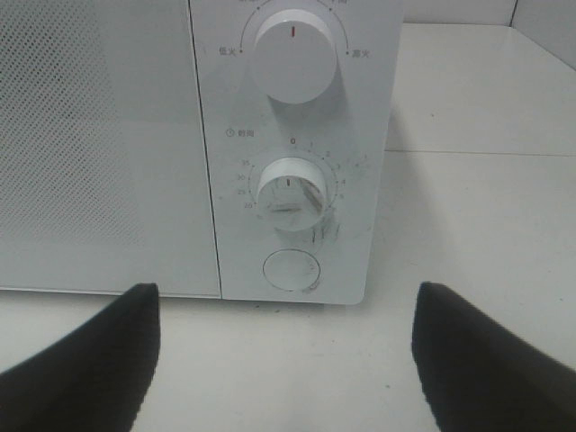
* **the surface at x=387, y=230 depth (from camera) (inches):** 15
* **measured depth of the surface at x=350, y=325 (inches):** 12
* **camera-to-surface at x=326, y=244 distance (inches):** 11
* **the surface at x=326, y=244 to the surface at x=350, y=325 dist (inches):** 3
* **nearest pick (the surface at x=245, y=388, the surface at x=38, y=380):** surface at x=38, y=380
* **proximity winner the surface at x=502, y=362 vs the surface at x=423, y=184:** surface at x=502, y=362
